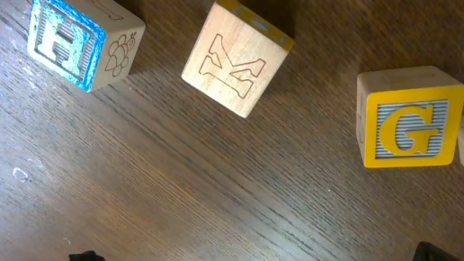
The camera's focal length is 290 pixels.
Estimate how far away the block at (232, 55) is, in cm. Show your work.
Physical span ≈ 3.0 cm
Edge pixels: (200, 34), (270, 79)
Span in the image = √((270 − 200)² + (79 − 34)²) = 83 px
Depth = focal length × physical span ÷ span in the image = 290 × 3.0 ÷ 83 = 10.5 cm
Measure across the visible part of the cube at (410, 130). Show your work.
Physical span ≈ 3.9 cm
Edge pixels: (409, 68), (412, 165)
Span in the image = √((412 − 409)² + (165 − 68)²) = 97 px
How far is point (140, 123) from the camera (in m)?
0.161
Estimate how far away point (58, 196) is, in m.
0.205
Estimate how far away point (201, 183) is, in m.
0.173
